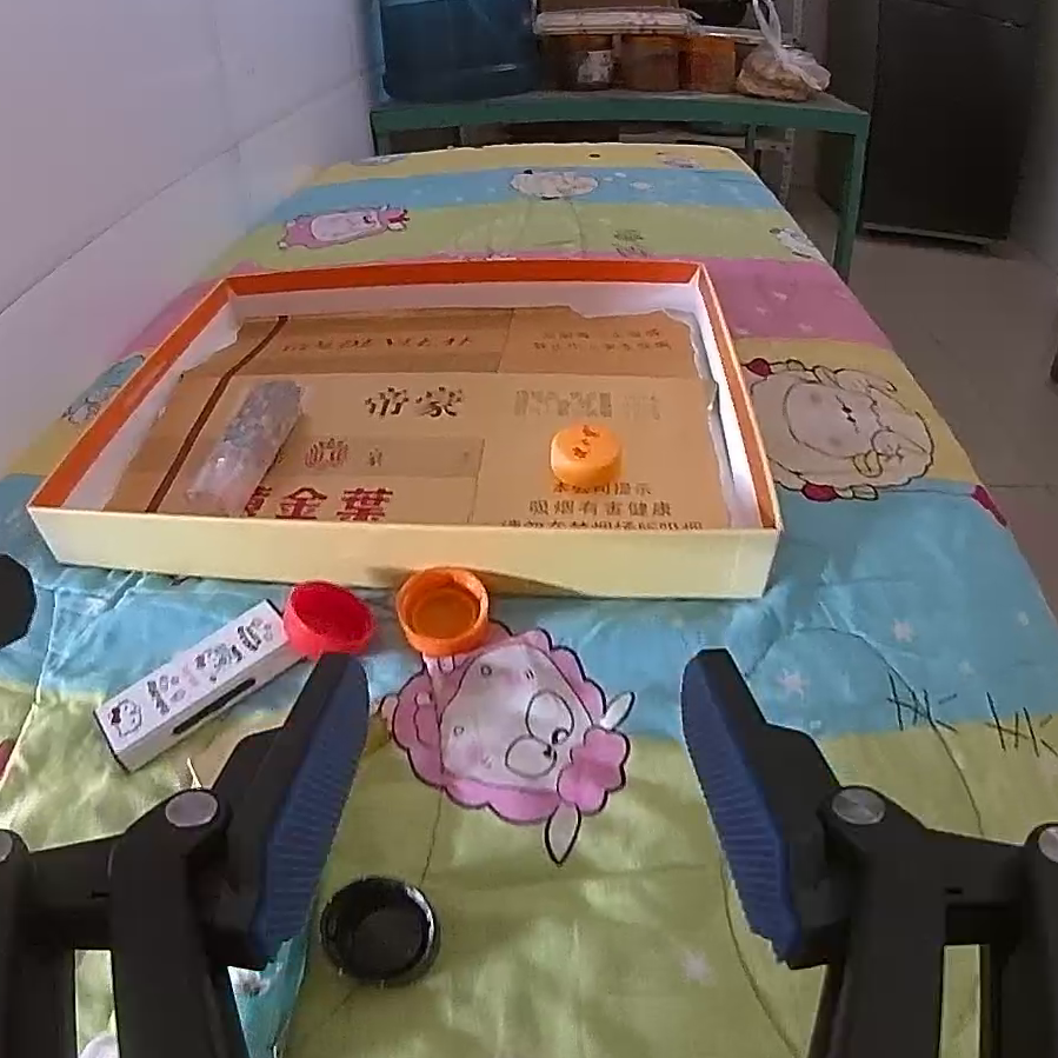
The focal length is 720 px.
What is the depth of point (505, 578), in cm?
24.9
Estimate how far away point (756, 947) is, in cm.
15.4
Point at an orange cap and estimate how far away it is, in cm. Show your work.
Location: (443, 604)
Opposite edges: (398, 618), (488, 605)
Size in the image = √((488 - 398)² + (618 - 605)²) = 91 px
Actual size ≈ 3.1 cm
Depth = focal length · actual size / size in the image = 720 · 3.1 / 91 = 24.5 cm
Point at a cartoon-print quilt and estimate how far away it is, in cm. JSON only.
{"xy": [599, 1024], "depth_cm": 14.1}
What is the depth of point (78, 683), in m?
0.224
